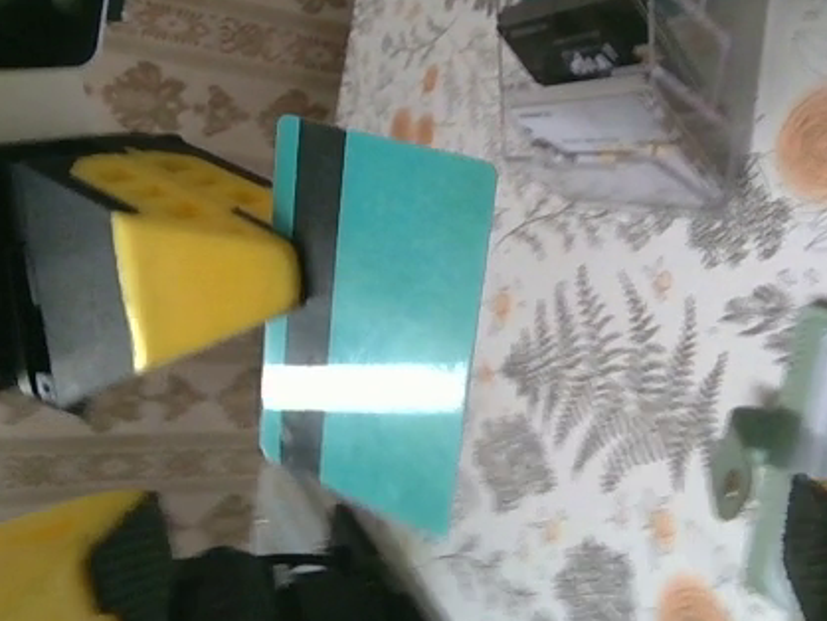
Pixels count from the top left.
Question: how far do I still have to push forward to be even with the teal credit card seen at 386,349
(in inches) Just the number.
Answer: 2.7

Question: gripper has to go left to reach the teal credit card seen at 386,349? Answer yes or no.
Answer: yes

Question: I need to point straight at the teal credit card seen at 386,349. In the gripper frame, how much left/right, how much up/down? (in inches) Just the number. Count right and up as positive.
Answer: (-0.7, -0.8)

